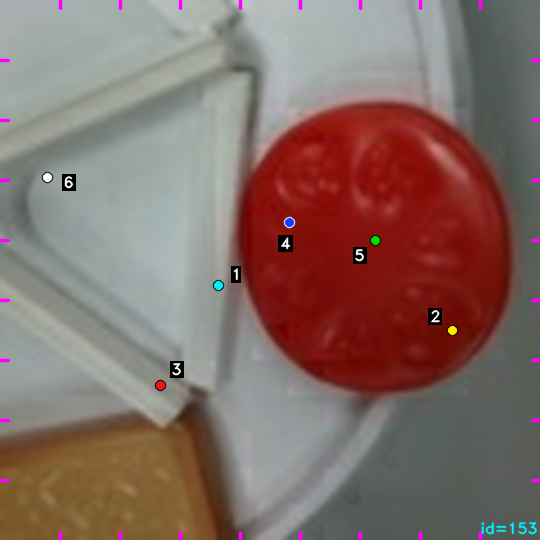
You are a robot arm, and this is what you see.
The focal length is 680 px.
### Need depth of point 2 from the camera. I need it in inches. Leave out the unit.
6.1

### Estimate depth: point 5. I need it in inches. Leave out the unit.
6.1

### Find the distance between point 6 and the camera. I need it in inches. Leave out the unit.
6.9

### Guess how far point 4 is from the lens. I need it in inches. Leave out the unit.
6.4

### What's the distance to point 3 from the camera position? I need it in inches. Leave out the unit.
6.8

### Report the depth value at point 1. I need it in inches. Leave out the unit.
6.7

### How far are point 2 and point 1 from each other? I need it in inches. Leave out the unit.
2.3

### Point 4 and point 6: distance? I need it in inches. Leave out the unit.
2.6

